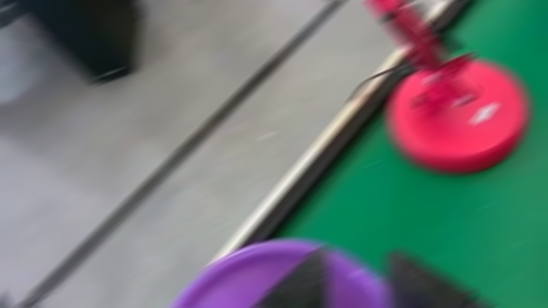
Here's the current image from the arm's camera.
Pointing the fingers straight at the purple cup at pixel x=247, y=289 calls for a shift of 69 millimeters left and 101 millimeters down.
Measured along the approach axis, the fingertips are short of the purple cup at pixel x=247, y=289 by 138 millimeters.
